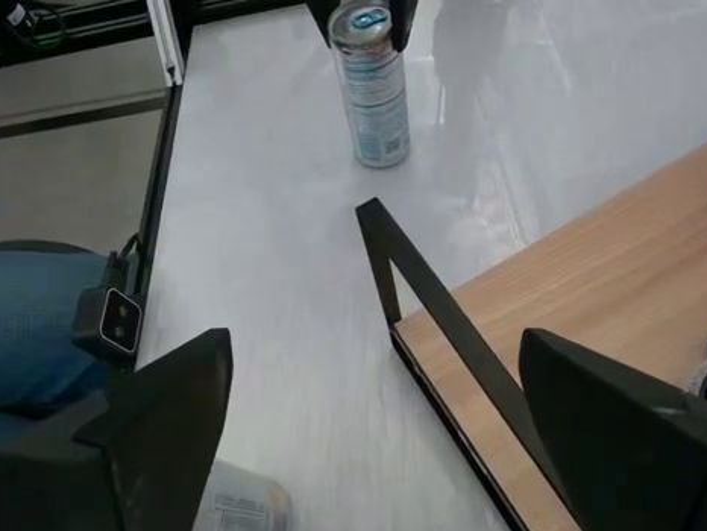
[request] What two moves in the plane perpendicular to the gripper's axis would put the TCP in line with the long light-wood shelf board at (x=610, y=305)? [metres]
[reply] right 0.160 metres / down 0.070 metres
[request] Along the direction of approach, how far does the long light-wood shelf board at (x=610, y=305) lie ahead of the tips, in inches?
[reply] 7.2 inches
